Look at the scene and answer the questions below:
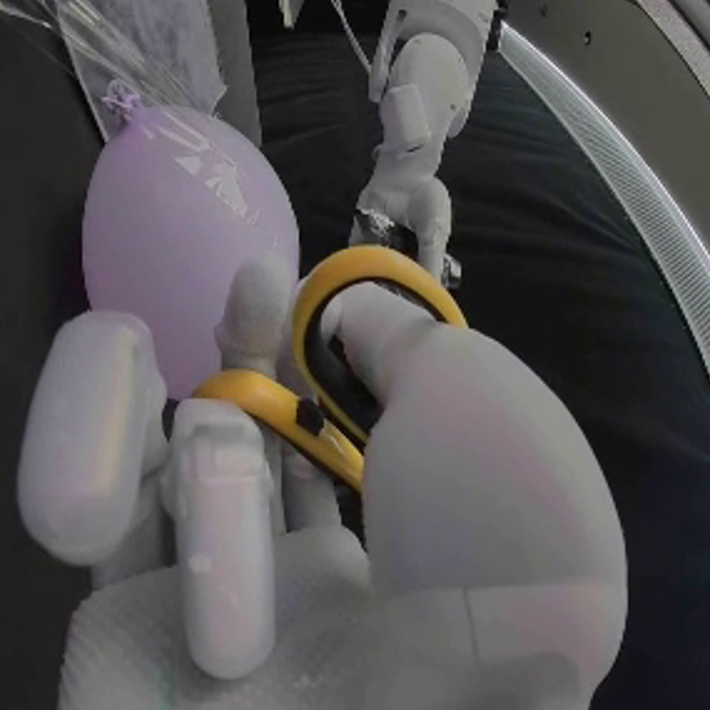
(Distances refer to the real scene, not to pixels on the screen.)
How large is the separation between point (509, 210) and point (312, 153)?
80.5cm

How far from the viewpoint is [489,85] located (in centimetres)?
175.5

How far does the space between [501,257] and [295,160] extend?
0.84 meters

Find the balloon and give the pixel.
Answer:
[190,232]

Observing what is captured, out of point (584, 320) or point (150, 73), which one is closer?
point (150, 73)

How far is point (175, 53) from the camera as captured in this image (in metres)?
0.30

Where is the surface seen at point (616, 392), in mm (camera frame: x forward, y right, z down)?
(875, 829, 89)

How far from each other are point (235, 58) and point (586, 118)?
188.0cm

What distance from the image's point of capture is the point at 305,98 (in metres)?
1.50

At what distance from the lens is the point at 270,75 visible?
163.9 centimetres

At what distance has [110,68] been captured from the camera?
19.3cm

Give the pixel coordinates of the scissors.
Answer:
[310, 322]

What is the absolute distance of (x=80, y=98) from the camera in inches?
6.58

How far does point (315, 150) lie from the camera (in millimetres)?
1277

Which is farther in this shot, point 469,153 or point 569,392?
point 469,153

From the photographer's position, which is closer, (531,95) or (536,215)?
(536,215)

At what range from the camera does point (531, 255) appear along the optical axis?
109.8cm

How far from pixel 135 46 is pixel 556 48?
2.40 m

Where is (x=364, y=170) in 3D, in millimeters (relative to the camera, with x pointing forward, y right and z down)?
(1226, 41, -572)
